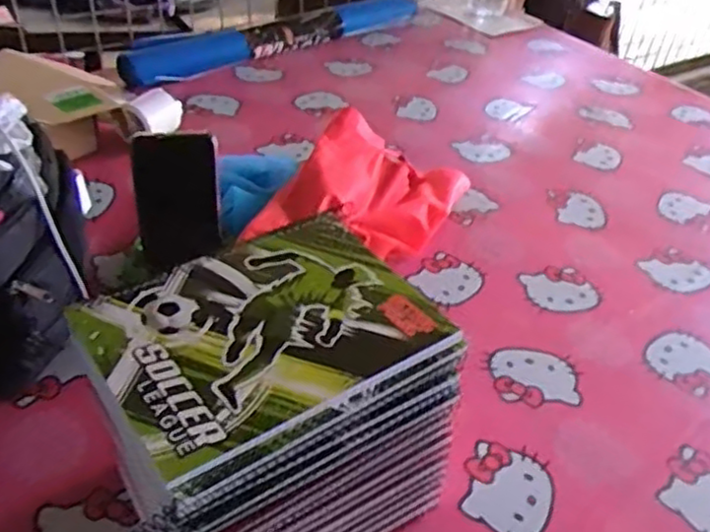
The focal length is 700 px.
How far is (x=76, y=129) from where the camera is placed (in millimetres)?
838

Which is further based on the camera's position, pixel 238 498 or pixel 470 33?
pixel 470 33

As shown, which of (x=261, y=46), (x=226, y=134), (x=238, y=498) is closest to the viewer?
(x=238, y=498)

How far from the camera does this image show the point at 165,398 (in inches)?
15.11

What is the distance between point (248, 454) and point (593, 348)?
1.447 ft

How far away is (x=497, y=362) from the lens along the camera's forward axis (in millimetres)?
667

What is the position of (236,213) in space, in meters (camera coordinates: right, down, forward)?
(-0.134, -0.059, 0.787)

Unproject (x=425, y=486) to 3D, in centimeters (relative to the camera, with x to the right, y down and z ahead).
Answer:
(5.1, 16.0, 50.8)

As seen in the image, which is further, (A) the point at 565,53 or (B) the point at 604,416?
(A) the point at 565,53

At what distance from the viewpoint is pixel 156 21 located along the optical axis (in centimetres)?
131.5

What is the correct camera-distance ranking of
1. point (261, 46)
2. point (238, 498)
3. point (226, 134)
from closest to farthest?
point (238, 498)
point (226, 134)
point (261, 46)

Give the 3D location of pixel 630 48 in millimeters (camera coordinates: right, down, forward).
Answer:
(798, -629, 2022)

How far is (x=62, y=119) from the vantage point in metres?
0.807

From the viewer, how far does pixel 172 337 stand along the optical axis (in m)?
0.418

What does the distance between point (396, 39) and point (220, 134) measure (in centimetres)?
47.8

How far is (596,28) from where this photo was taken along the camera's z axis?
1644 millimetres

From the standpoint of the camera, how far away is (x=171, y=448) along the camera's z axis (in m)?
0.357

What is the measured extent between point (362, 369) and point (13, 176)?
0.354m

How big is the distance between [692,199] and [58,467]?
2.687 feet

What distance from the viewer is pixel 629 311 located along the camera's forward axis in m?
0.740

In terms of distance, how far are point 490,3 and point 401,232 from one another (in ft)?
2.653

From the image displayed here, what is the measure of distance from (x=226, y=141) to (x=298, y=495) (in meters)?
0.652

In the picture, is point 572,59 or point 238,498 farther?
point 572,59
